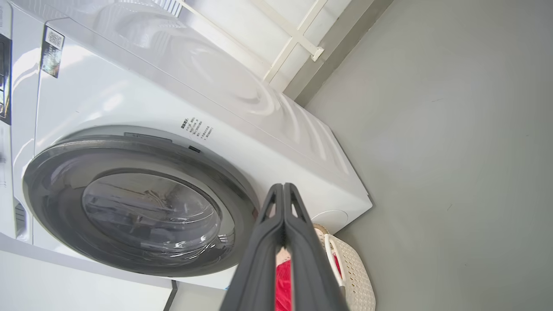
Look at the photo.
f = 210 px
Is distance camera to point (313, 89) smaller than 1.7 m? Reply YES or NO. YES
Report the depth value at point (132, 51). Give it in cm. 34.8 cm
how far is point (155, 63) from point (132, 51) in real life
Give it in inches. 1.5 in
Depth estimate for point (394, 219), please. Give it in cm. 49.9 cm
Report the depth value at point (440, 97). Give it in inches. 21.2 in
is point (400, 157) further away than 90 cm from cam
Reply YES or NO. NO
